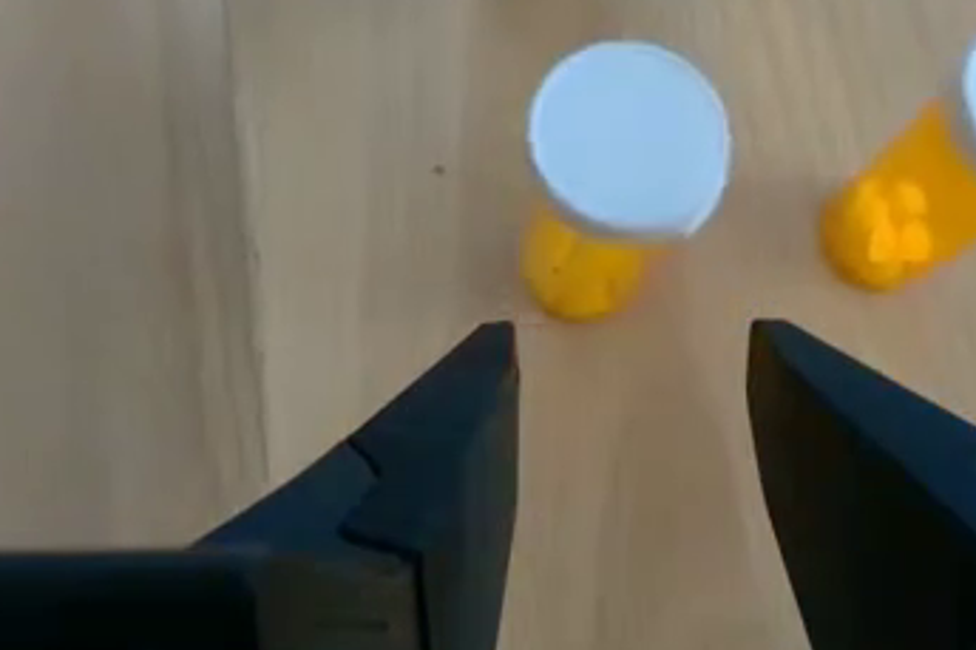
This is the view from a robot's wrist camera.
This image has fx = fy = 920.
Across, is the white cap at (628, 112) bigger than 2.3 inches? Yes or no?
no
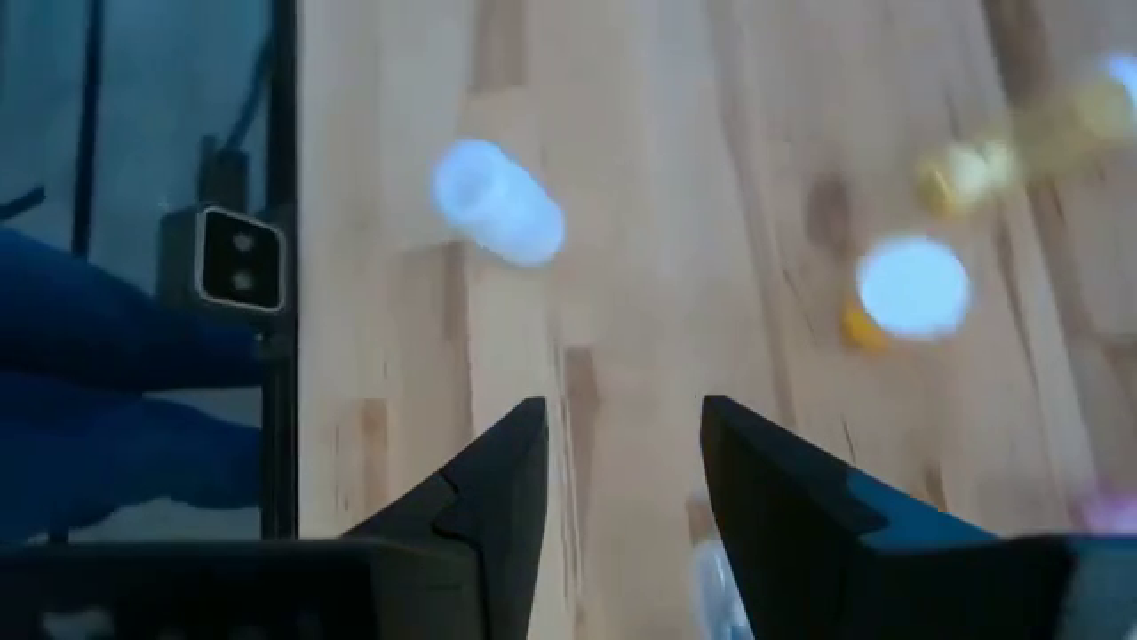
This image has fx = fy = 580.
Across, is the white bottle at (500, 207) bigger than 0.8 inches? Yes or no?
yes
